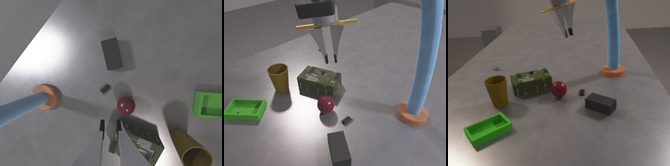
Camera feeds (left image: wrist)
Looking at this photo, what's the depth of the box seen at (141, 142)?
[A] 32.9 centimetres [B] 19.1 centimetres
A
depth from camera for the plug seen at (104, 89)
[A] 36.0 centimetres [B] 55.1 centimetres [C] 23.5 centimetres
A
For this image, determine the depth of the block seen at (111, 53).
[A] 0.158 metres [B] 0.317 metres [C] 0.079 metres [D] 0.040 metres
B
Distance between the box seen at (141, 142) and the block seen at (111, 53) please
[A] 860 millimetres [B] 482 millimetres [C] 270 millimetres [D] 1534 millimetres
C
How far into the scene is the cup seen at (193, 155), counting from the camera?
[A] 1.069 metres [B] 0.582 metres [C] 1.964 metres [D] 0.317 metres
D
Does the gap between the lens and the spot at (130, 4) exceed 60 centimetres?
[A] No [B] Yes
A
